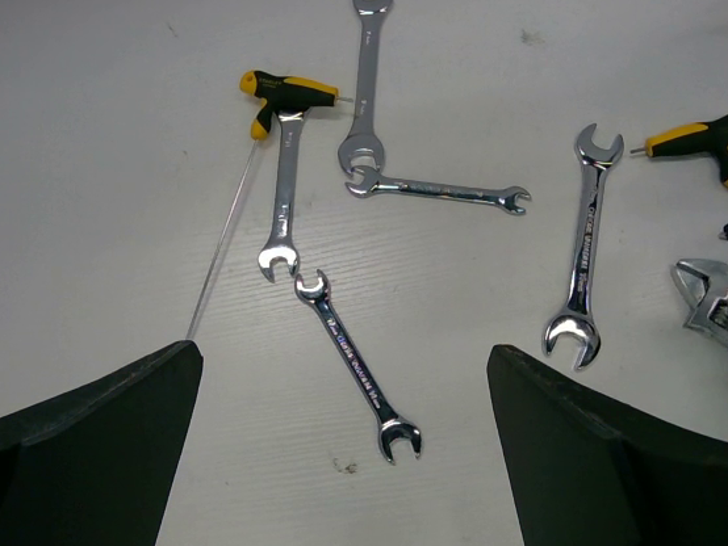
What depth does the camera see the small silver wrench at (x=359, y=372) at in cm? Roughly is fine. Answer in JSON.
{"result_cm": 35}
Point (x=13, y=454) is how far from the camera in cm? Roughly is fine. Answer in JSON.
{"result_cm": 7}
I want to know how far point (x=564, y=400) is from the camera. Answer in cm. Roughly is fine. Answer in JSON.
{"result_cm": 10}
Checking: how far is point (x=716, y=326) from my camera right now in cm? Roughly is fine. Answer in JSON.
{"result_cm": 35}
